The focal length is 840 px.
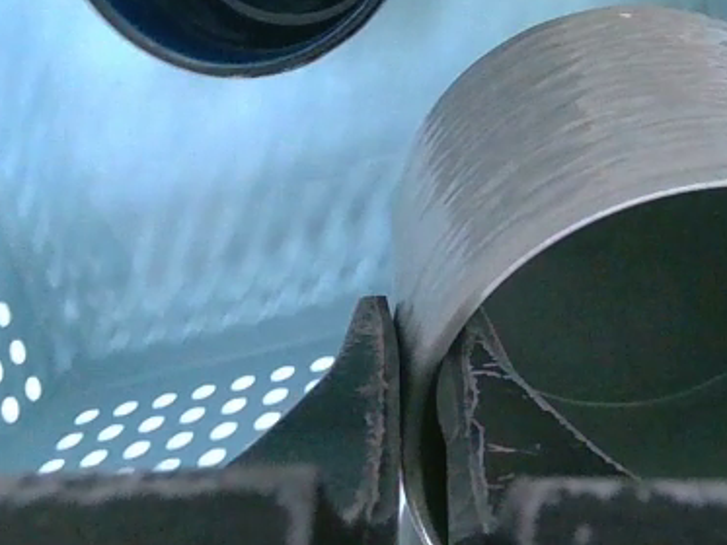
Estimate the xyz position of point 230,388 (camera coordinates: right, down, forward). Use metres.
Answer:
(-0.046, 0.040, 0.305)

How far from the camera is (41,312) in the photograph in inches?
12.87

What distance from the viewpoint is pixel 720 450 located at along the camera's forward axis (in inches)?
6.34

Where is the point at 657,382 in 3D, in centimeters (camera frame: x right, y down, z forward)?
(6.3, 2.3, 17.5)

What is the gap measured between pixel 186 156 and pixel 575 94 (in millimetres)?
205

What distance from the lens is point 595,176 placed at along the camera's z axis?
105mm

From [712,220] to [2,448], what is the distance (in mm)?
239

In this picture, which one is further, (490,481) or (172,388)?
(172,388)

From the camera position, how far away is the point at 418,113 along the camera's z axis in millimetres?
294

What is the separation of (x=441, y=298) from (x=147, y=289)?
0.228 metres

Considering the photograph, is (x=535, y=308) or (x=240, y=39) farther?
(x=240, y=39)

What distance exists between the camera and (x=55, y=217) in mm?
317

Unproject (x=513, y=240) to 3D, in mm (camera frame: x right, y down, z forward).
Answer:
(19, -4, 104)

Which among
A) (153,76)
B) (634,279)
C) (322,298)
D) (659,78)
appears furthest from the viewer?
(322,298)

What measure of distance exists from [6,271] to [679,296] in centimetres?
24.1

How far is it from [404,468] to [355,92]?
0.756ft

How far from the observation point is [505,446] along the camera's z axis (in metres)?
0.082

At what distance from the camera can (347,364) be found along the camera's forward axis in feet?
0.362

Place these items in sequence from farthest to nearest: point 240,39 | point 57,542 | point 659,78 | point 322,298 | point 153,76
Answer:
point 322,298
point 153,76
point 240,39
point 659,78
point 57,542

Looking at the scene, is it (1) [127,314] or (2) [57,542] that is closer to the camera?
(2) [57,542]

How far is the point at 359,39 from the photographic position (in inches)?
11.29

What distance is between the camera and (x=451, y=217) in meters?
0.121

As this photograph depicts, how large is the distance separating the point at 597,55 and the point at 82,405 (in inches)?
9.98
